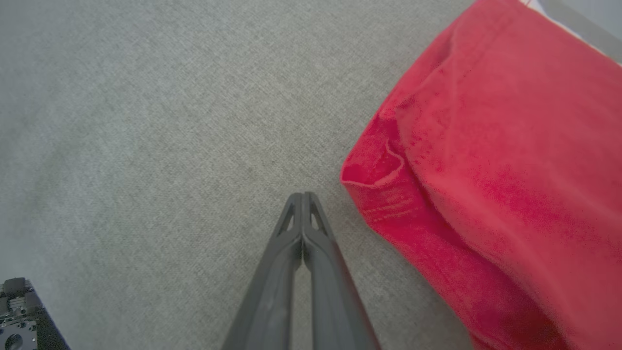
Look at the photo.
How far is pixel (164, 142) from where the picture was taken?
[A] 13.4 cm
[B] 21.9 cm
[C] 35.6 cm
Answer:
[A]
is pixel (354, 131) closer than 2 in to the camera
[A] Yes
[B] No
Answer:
[B]
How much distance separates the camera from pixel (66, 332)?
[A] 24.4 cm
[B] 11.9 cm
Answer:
[B]
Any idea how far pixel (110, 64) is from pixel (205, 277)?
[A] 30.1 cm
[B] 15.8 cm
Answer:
[B]
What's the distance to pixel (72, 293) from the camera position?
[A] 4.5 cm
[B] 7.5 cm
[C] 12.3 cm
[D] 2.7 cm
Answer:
[C]
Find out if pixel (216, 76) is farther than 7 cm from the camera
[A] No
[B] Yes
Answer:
[B]
